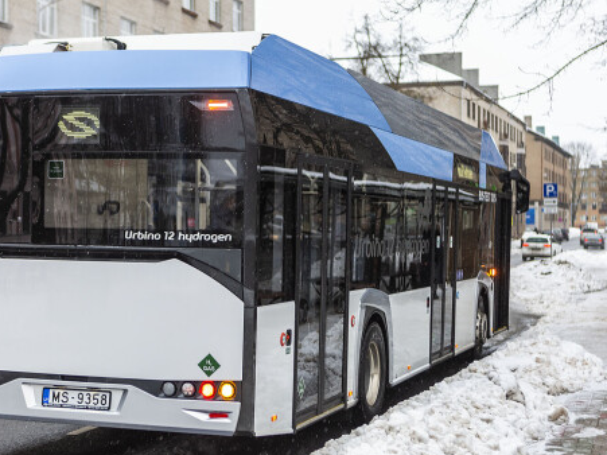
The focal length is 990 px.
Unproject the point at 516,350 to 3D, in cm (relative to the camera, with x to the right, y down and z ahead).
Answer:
(265, 154, 1235)

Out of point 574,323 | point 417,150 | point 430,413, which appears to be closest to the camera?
point 430,413

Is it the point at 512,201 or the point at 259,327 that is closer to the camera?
the point at 259,327

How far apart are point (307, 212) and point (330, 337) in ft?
3.49

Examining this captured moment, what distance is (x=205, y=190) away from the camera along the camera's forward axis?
6.35 m

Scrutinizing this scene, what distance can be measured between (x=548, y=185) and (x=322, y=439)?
113 feet

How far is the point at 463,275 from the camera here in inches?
482

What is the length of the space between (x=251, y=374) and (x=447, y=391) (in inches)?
140

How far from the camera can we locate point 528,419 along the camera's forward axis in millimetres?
8465

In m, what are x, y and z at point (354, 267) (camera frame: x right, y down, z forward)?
(0.43, 0.33, 8.24)

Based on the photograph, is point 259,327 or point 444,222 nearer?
point 259,327

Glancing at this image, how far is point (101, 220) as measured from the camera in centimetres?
648

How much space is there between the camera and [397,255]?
941cm

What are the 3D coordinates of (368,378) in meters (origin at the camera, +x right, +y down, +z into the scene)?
(0.57, 1.34, 8.70)

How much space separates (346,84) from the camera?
8.63m

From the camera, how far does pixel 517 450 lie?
7.21 metres

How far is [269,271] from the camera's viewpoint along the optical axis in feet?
21.5

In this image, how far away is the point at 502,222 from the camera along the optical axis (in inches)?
572

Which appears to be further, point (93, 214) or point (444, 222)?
point (444, 222)

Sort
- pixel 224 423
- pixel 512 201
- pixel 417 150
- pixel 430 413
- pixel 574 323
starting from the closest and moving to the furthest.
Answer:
pixel 224 423 < pixel 430 413 < pixel 417 150 < pixel 512 201 < pixel 574 323

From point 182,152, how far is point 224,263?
762 mm

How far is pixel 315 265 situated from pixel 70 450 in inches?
96.2

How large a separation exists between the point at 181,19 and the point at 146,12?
10.5 ft
